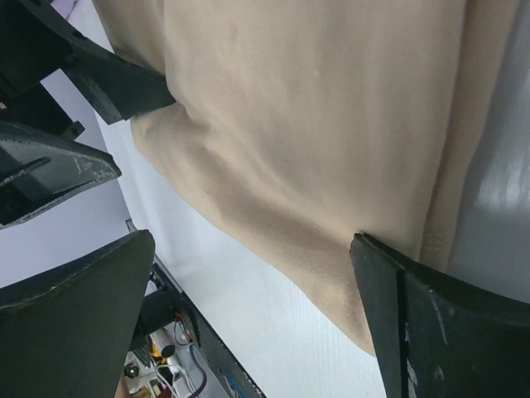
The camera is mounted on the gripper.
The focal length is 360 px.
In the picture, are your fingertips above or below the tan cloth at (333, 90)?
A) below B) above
A

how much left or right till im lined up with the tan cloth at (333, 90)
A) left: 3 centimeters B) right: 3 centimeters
B

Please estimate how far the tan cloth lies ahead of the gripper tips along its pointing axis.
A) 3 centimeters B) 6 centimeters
A

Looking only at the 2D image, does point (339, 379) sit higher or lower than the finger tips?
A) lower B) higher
A

